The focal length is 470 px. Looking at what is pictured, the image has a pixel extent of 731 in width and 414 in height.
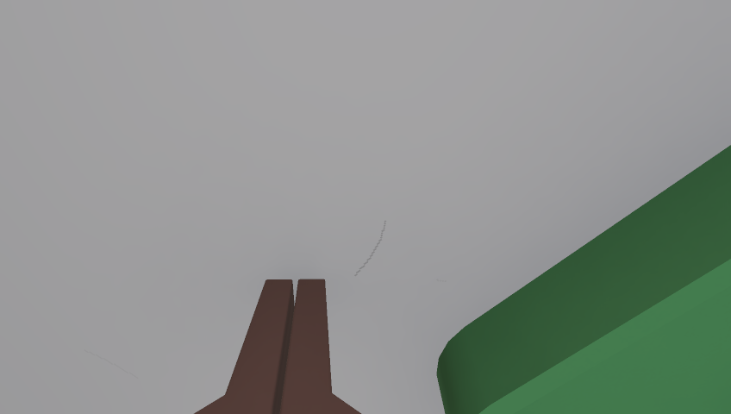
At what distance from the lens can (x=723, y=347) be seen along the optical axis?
0.106 m

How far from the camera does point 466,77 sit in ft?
0.255

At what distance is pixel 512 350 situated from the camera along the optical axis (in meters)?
0.090

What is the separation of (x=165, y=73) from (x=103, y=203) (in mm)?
28

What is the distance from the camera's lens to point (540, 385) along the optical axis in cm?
8.4

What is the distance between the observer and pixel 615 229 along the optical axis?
9.2 centimetres

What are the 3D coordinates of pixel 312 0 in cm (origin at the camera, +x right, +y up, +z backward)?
(-0.8, 3.1, -7.1)

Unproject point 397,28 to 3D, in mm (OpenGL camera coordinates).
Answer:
(5, 28, -74)

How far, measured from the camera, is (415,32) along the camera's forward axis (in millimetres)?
74

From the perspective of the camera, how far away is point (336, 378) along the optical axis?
11.0 centimetres

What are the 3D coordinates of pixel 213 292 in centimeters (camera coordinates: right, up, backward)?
(-3.1, -1.8, -9.7)

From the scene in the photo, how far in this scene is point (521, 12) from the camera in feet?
0.240

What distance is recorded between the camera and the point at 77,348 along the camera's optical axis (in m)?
0.102
